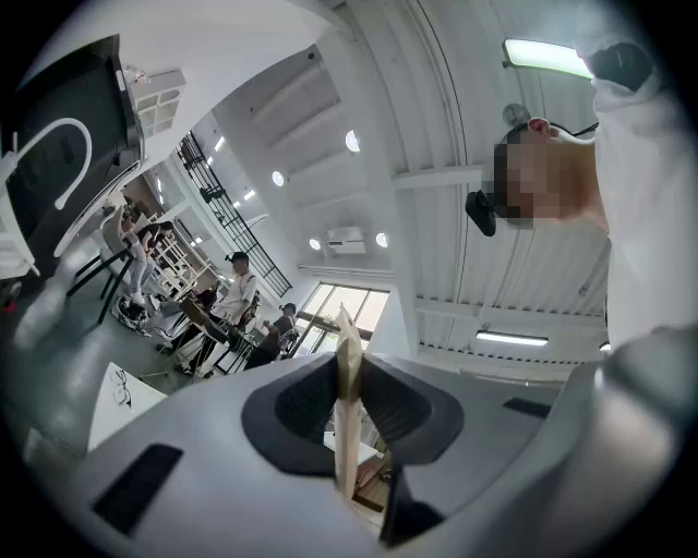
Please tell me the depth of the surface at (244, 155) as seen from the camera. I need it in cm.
Along the camera's viewing axis, the surface at (244, 155) is 454.4 centimeters out.
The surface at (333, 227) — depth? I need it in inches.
The range from the camera to the surface at (333, 227) is 246.5 inches.
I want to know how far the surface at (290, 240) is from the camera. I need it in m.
The camera sees the surface at (290, 240) at a depth of 7.004 meters.
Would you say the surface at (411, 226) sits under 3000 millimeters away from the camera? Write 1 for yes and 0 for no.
1
